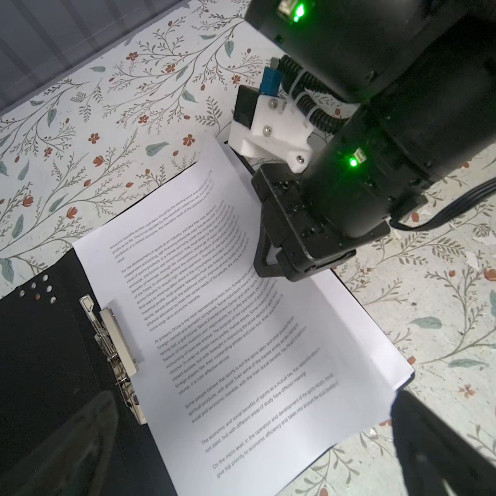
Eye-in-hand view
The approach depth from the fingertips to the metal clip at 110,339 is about 15 centimetres.
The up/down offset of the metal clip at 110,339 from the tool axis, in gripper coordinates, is 12 centimetres down.
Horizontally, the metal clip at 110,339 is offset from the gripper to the left.
